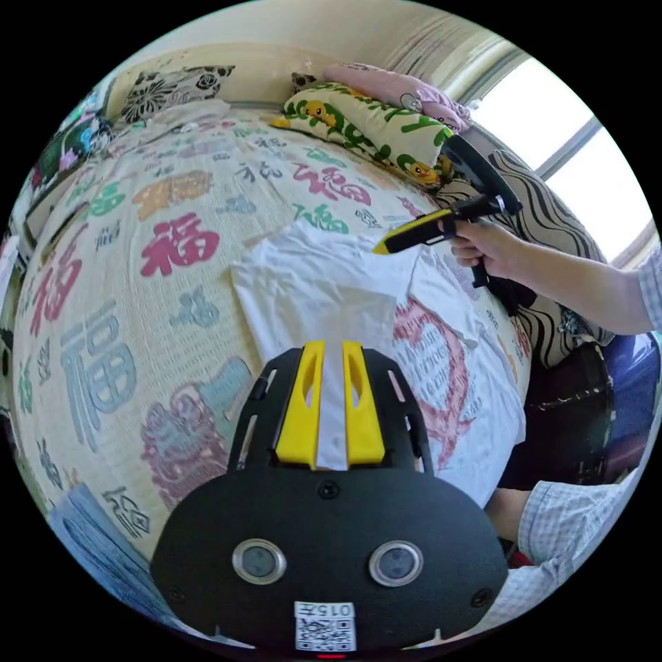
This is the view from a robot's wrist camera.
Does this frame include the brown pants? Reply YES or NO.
NO
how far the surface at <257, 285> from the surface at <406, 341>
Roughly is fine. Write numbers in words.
two hundred forty-two millimetres
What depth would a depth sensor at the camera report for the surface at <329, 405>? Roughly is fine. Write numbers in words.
two hundred twenty-one millimetres
